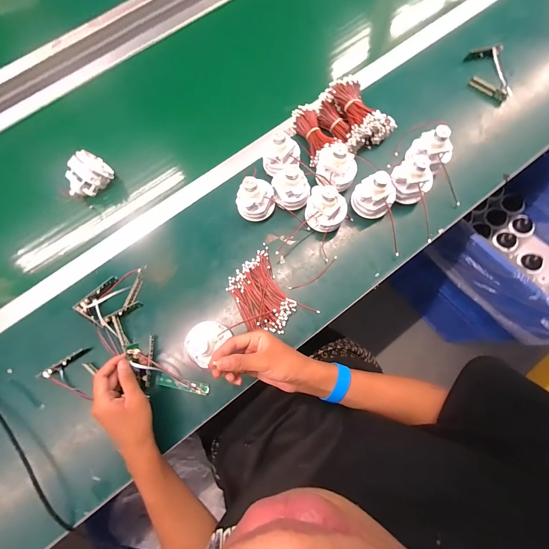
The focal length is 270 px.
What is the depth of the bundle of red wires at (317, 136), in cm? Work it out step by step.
Endpoints: (300, 106), (314, 166)
Real size ≈ 12.3 cm
Size in the image = √((314 - 300)² + (166 - 106)²) = 62 px
Distance from the camera = focal length · real size / size in the image = 270 · 12.3 / 62 = 53.6 cm
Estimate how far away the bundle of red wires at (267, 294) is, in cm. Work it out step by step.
Endpoints: (263, 243), (319, 313)
Real size ≈ 15.8 cm
Size in the image = √((319 - 263)² + (313 - 243)²) = 90 px
Distance from the camera = focal length · real size / size in the image = 270 · 15.8 / 90 = 47.4 cm
